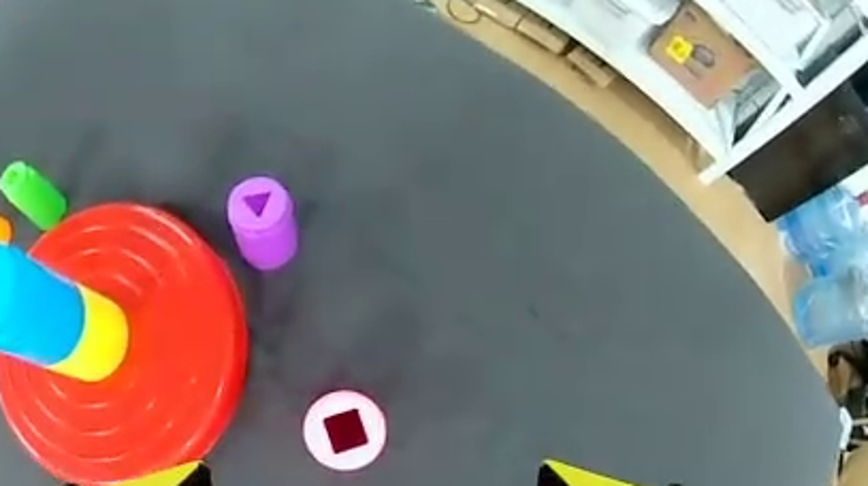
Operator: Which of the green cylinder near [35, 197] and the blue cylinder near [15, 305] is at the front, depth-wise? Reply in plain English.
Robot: From the camera's viewpoint, the closer of the green cylinder near [35, 197] and the blue cylinder near [15, 305] is the blue cylinder.
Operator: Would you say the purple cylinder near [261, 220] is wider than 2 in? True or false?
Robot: false
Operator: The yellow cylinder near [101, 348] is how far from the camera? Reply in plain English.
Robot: The yellow cylinder near [101, 348] lies at roughly 7.5 in from the camera.
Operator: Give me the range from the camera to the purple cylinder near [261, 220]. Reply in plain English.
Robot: The range from the camera to the purple cylinder near [261, 220] is 8.3 in.
